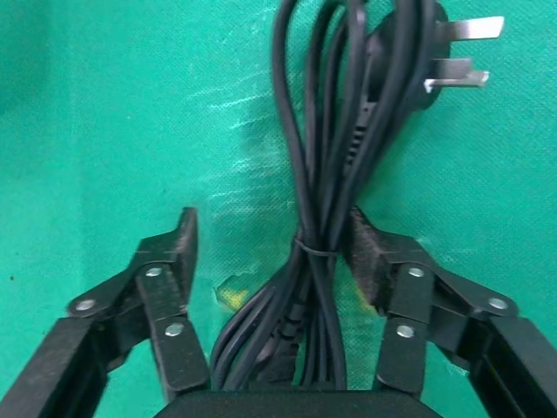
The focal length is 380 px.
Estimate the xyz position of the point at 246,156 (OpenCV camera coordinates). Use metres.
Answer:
(-0.014, -0.023, 0.167)

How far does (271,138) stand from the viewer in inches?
6.44

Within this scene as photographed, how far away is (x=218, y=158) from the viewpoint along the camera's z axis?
0.558 feet

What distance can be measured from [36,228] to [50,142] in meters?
0.049

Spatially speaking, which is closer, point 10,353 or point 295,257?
point 295,257

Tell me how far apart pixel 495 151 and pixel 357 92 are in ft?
0.190

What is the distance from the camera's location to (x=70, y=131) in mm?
187

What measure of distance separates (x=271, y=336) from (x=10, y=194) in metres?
0.166

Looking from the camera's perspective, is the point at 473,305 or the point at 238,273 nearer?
the point at 473,305

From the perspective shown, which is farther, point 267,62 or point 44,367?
point 267,62

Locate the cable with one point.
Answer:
(321, 173)

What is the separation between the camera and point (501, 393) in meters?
0.094

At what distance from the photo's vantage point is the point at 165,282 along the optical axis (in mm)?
110

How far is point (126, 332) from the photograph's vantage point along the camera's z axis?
0.352 ft

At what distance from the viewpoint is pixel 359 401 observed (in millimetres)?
71

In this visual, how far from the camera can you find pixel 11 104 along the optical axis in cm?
19.5

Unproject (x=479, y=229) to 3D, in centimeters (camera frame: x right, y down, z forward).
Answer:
(7.5, 0.8, 14.9)

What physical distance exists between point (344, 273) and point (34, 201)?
16.8 centimetres
